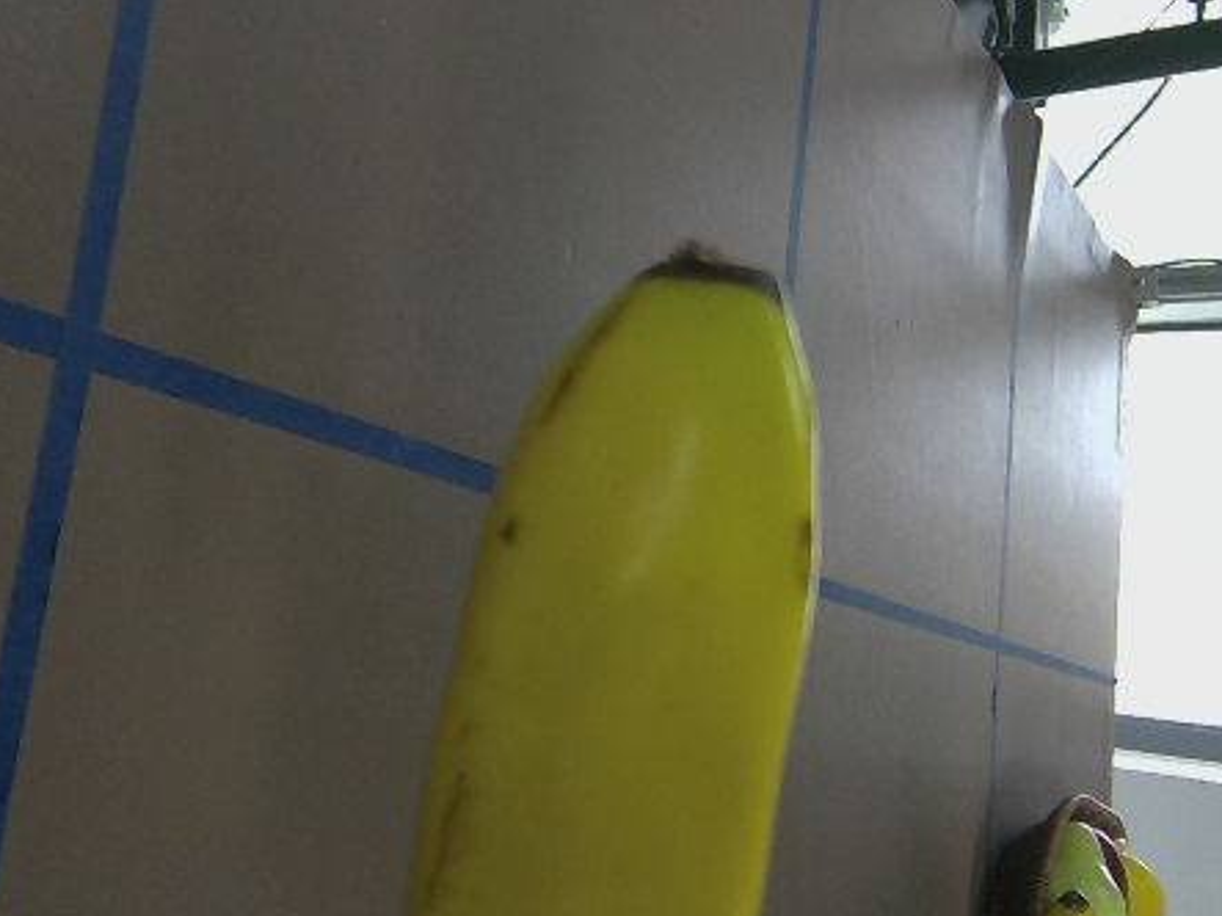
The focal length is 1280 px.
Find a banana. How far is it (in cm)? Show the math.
Position in the image: (641, 605)
Opposite edges: (462, 632), (799, 691)
Size in the image = sqrt((799 - 462)**2 + (691 - 632)**2) = 342 px
Actual size ~ 3.6 cm
Depth = focal length * actual size / size in the image = 1280 * 3.6 / 342 = 13.5 cm
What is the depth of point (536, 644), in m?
0.129
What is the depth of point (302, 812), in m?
0.360
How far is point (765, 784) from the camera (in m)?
0.133
